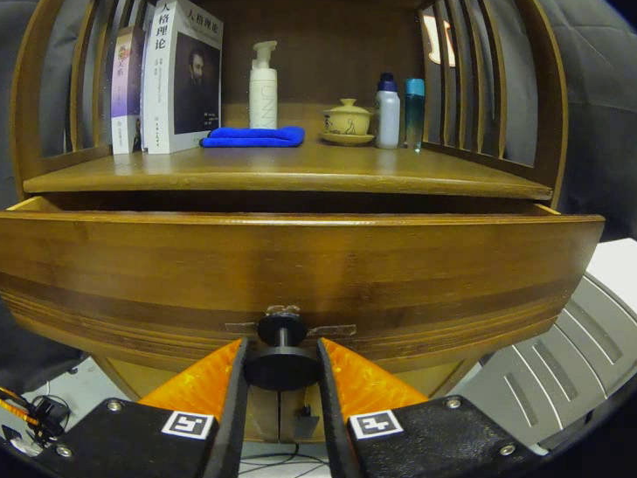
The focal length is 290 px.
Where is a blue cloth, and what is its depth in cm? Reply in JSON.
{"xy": [225, 138], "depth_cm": 37.5}
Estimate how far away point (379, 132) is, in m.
0.397
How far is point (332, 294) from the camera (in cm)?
14.4
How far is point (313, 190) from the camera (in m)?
0.205
